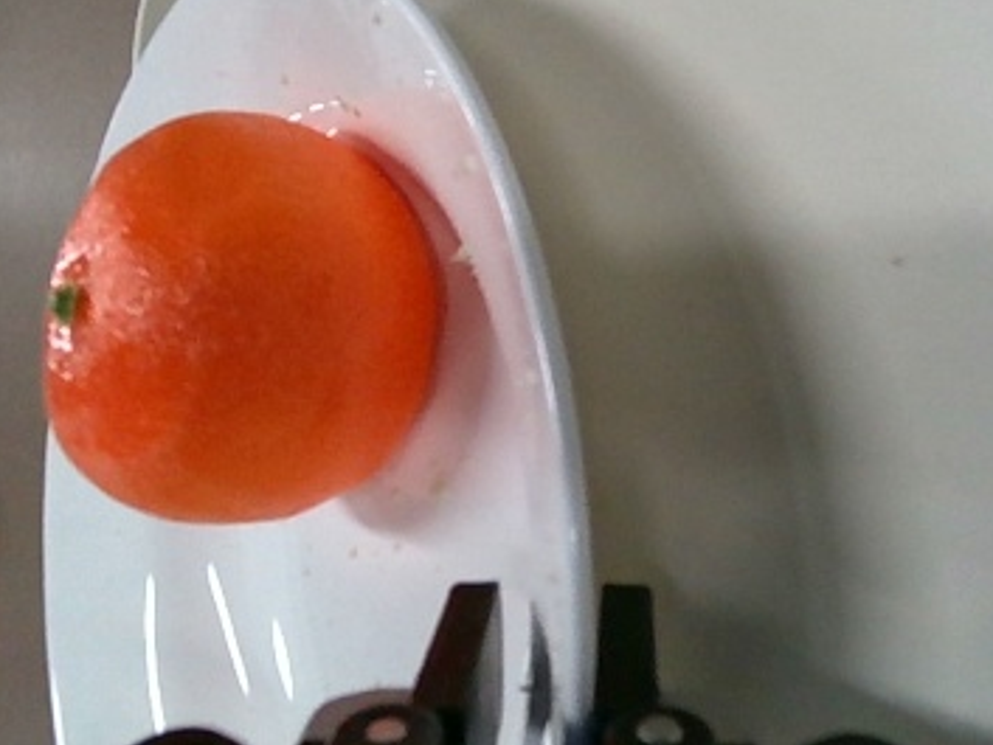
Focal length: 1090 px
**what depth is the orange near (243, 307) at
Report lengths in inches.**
The camera is 6.6 inches from the orange near (243, 307).

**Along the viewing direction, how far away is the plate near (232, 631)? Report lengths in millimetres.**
That's 252 millimetres.

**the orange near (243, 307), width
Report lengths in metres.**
Approximately 0.063 metres.

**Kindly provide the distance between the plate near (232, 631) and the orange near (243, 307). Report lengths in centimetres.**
Roughly 11.9 centimetres in a straight line.

